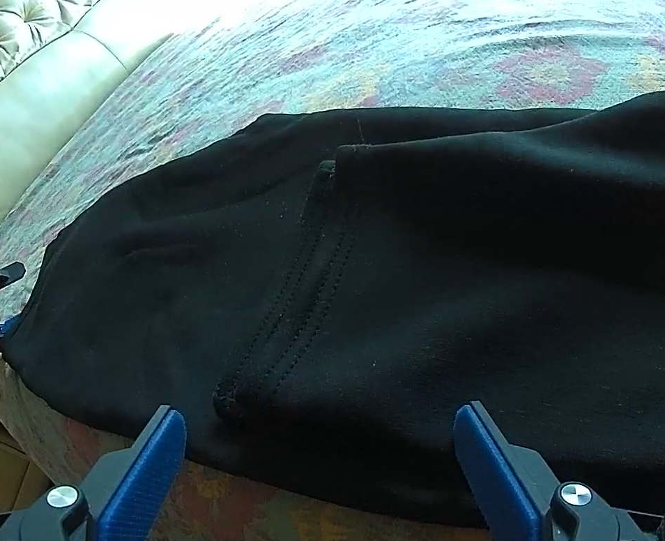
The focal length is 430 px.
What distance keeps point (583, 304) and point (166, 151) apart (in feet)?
1.523

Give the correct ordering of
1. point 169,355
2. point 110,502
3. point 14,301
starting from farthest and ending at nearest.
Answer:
1. point 14,301
2. point 169,355
3. point 110,502

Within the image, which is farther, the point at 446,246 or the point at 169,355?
the point at 169,355

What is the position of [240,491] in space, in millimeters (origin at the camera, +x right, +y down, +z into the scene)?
(-39, 94, 163)

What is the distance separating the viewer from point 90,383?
22.1 centimetres

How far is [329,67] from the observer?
1.254 ft

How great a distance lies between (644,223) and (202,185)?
0.267 meters

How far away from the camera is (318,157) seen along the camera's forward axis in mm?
245

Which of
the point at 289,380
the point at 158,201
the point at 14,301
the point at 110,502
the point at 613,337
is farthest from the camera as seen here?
the point at 14,301

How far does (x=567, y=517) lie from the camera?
63 mm

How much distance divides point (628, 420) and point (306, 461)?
0.106m

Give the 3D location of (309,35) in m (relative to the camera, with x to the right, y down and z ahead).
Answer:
(-0.027, -0.299, 0.489)

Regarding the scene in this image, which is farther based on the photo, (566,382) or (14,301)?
(14,301)

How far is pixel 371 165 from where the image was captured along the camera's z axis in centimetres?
18.4

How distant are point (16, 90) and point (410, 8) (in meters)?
1.020

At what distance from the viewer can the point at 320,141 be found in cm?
25.1

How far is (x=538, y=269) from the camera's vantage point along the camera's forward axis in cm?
13.8

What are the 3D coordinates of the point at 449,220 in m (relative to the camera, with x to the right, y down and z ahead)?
(0.045, -0.019, 0.161)

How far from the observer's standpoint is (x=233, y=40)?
2.249 ft

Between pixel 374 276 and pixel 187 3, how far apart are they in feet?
5.026

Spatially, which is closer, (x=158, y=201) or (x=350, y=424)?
(x=350, y=424)

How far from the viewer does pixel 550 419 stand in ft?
0.360
